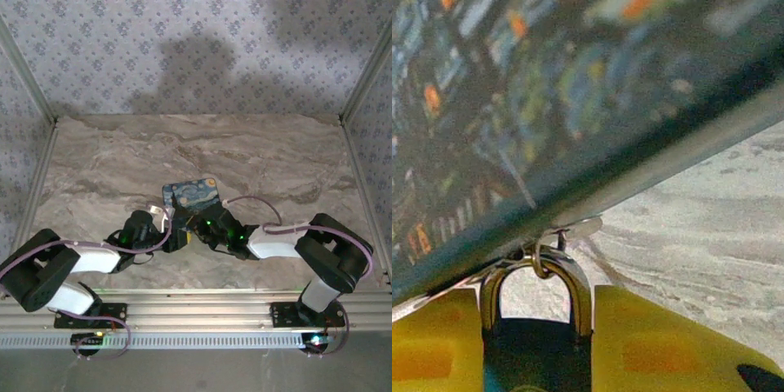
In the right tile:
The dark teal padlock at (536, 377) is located 1.3cm from the end effector's fingertips.
